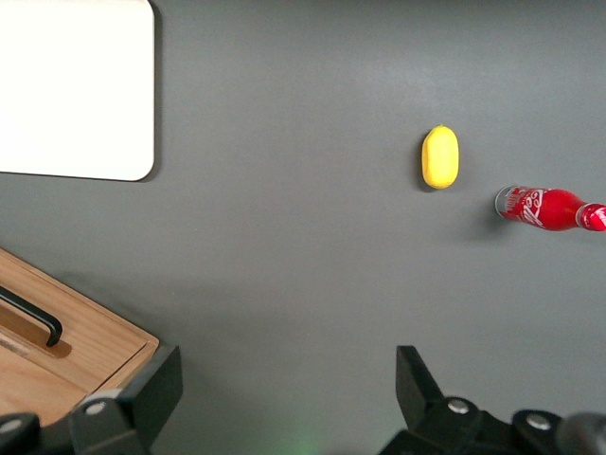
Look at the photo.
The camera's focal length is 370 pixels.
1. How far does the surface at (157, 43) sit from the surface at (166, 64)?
3.2 centimetres
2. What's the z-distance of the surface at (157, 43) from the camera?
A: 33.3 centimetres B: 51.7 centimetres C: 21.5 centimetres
B
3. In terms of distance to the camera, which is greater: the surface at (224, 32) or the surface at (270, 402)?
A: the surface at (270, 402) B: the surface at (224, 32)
A
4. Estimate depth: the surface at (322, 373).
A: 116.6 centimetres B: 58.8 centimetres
B
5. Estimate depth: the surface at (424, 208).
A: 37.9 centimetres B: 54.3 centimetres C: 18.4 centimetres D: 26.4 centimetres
B
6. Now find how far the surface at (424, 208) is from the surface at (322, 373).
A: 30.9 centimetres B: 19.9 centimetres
A
